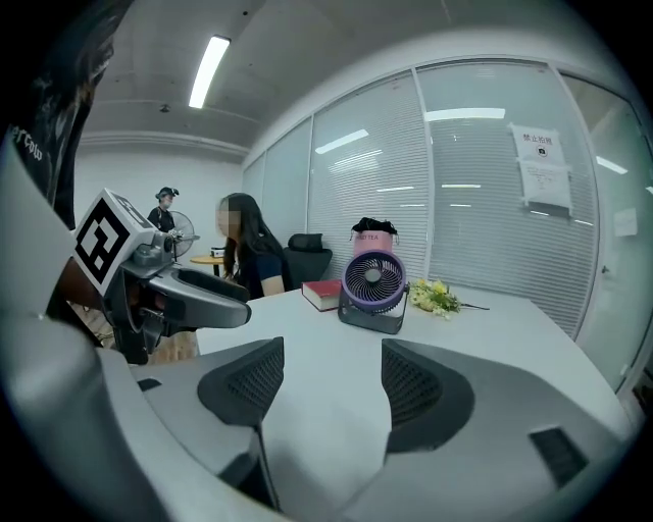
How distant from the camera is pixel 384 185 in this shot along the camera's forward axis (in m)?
0.950

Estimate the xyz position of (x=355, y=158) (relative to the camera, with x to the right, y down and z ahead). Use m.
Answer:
(0.220, -0.848, 1.065)

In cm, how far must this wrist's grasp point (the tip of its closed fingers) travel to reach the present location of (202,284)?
17.3

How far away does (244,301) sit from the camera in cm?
19.6

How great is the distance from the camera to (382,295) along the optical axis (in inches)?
13.20

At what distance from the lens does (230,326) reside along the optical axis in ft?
0.410

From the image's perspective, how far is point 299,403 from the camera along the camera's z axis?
16.5 cm

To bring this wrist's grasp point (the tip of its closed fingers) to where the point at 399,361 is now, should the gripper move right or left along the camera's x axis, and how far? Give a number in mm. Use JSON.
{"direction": "right", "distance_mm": 57}

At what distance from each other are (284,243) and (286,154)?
116.1 cm

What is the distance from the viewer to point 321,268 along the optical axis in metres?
1.218

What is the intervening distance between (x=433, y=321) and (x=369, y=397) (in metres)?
0.326

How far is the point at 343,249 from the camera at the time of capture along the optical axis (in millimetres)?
1240

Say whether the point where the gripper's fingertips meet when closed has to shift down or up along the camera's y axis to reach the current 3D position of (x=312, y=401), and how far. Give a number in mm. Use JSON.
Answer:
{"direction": "down", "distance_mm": 134}

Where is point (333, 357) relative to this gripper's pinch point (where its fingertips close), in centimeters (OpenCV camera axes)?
(1.7, 12.0, 15.8)

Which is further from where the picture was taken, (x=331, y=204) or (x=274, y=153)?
(x=274, y=153)

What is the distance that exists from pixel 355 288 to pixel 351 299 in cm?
3.2

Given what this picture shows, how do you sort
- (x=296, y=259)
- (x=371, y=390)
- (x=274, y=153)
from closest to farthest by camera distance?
(x=371, y=390) → (x=296, y=259) → (x=274, y=153)

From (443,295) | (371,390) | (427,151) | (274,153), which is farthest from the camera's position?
(274,153)

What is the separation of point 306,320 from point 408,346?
1.114 ft

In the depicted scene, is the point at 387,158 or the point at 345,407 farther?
the point at 387,158

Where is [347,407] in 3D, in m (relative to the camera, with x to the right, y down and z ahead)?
(0.026, 0.191, 0.162)

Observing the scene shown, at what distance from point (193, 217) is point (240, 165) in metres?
1.529

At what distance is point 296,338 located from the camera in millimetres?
316

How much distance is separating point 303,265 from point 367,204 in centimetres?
66.7

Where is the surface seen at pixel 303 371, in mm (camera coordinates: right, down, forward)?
(-40, 177, 225)

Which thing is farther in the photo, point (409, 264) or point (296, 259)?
point (296, 259)

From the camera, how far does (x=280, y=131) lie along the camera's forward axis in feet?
5.758
